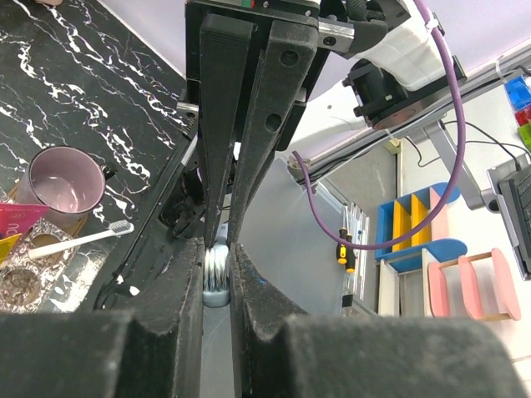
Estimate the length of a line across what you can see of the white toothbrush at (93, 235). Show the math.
Real span ≈ 11.4 cm
Edge pixels: (27, 254), (132, 224)
Span in the image = √((132 − 27)² + (254 − 224)²) = 109 px
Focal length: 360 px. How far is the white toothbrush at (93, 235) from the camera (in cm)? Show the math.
Distance = focal length × real span / span in the image = 360 × 11.4 / 109 = 37.7 cm
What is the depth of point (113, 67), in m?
0.676
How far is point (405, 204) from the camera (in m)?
2.759
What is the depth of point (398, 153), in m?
3.426
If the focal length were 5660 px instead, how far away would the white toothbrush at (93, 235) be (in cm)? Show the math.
Distance = focal length × real span / span in the image = 5660 × 11.4 / 109 = 592.0 cm
